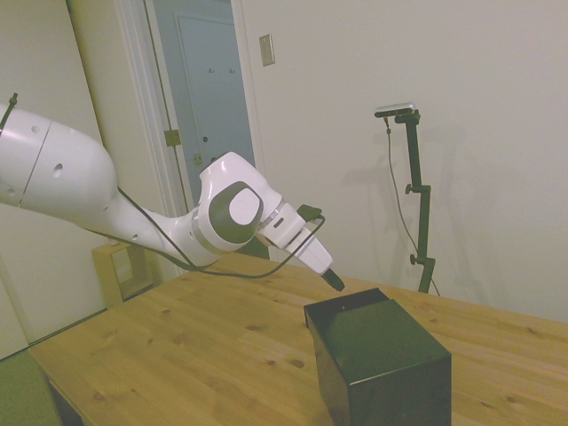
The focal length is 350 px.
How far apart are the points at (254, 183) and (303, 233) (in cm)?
12.0
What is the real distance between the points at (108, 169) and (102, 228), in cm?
9.9
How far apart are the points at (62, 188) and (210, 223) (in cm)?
19.0
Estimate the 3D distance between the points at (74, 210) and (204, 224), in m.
0.17
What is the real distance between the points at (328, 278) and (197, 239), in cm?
26.8
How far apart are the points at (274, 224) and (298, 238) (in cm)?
5.2
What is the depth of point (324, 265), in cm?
57.7
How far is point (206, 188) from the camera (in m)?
0.56
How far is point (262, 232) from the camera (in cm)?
60.7
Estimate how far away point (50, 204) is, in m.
0.39
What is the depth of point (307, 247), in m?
0.57
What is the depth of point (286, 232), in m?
0.57
